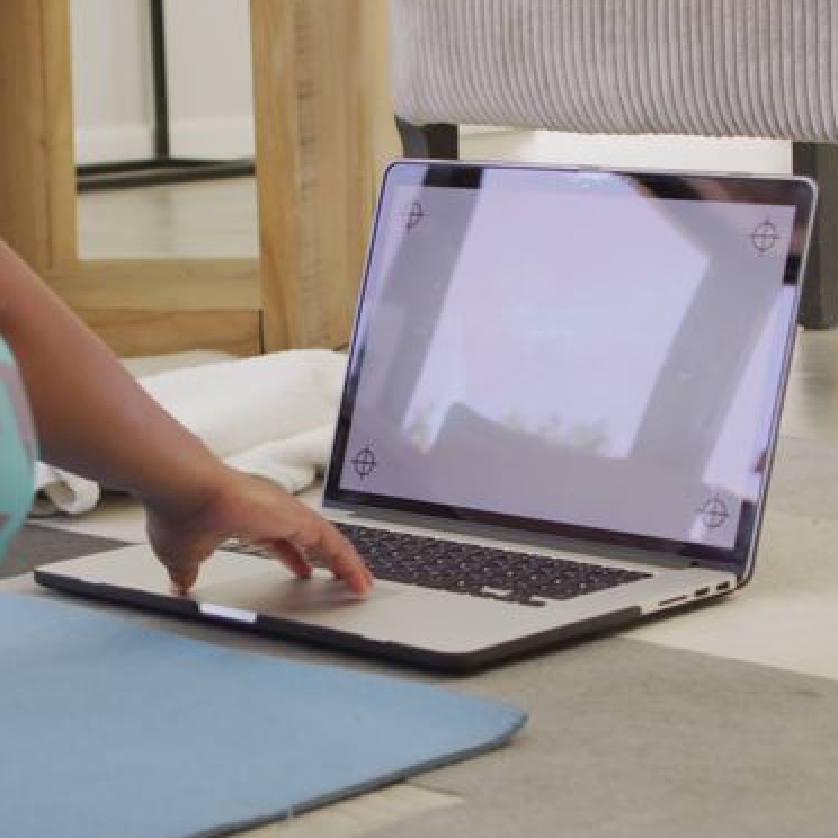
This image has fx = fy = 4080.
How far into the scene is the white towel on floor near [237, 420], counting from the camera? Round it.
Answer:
279 cm
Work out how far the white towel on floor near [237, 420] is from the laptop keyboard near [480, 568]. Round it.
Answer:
44 cm
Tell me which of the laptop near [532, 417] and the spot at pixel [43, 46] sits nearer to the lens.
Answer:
the laptop near [532, 417]
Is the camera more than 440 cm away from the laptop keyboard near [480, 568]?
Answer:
nope
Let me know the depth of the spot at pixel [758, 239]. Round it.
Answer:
238 cm
